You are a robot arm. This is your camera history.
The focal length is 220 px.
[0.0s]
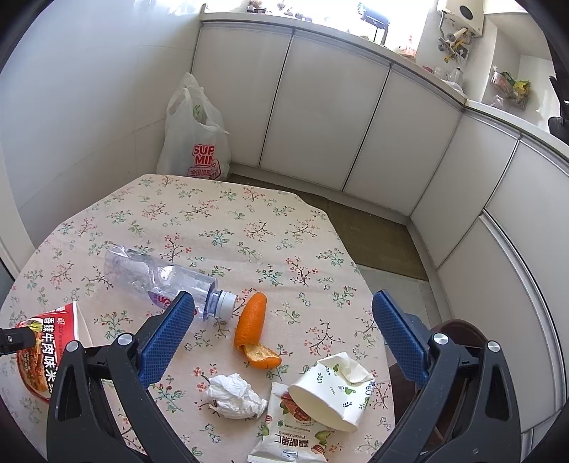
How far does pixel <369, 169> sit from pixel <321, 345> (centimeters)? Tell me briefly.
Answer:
The Euclidean distance from pixel <321, 345> to pixel <369, 169> measures 85.3 centimetres.
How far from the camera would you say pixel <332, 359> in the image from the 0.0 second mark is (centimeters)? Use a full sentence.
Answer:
Seen from the camera, pixel <332, 359> in the image from the 0.0 second mark lies at a depth of 20.8 centimetres.
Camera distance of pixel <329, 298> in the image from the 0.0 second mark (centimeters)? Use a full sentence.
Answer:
The camera depth at pixel <329, 298> in the image from the 0.0 second mark is 31.4 centimetres.
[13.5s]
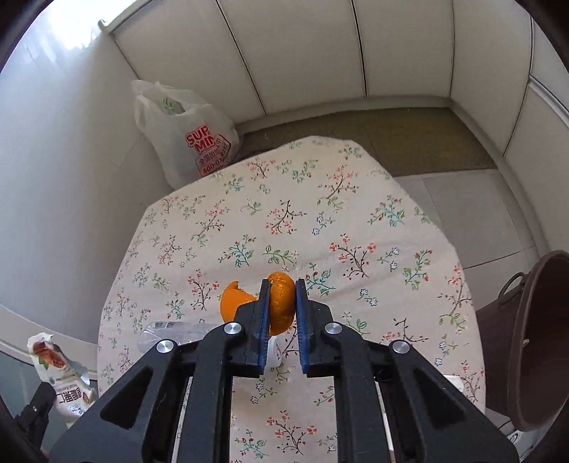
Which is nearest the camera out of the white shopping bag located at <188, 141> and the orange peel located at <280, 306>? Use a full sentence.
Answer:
Of the white shopping bag located at <188, 141> and the orange peel located at <280, 306>, the lower depth value goes to the orange peel.
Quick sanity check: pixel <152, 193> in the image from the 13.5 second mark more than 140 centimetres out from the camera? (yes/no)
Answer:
no
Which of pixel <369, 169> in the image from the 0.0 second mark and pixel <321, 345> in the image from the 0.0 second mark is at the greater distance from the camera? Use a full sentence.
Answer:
Of pixel <369, 169> in the image from the 0.0 second mark and pixel <321, 345> in the image from the 0.0 second mark, the more remote from the camera is pixel <369, 169> in the image from the 0.0 second mark.
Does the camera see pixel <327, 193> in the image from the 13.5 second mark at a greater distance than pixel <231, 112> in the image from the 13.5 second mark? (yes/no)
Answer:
no
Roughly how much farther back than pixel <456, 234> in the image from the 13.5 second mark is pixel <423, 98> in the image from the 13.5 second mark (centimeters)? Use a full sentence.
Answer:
Along the optical axis, pixel <423, 98> in the image from the 13.5 second mark is offset behind pixel <456, 234> in the image from the 13.5 second mark by 21.4 centimetres.
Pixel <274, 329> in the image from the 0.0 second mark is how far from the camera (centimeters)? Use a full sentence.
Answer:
Seen from the camera, pixel <274, 329> in the image from the 0.0 second mark lies at a depth of 25.8 centimetres.
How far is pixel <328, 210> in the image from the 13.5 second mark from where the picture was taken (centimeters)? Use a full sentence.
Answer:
From the lens, pixel <328, 210> in the image from the 13.5 second mark is about 28.5 centimetres away.
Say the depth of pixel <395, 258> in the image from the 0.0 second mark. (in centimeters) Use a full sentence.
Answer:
Pixel <395, 258> in the image from the 0.0 second mark has a depth from the camera of 86.1 centimetres.
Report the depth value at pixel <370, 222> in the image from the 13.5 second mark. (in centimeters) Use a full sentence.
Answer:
The picture puts pixel <370, 222> in the image from the 13.5 second mark at a depth of 25.8 centimetres.
